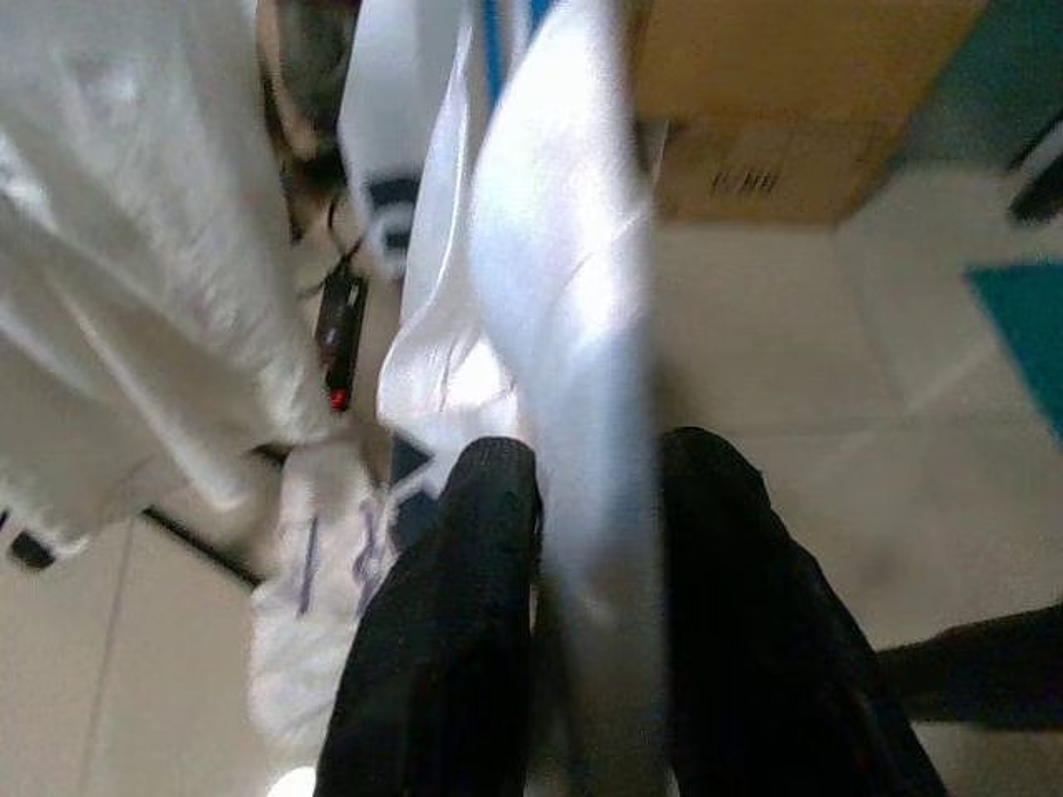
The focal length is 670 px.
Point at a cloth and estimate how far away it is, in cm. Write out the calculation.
Location: (334, 543)
Edge pixels: (282, 747), (356, 444)
Span in pixels = sqrt((356 - 282)^2 + (747 - 444)^2) = 312 px
Actual span ≈ 35.7 cm
Depth = focal length * actual span / span in pixels = 670 * 35.7 / 312 = 76.7 cm
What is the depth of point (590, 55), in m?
0.074
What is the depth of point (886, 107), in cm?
85.8
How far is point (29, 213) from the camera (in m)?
0.327
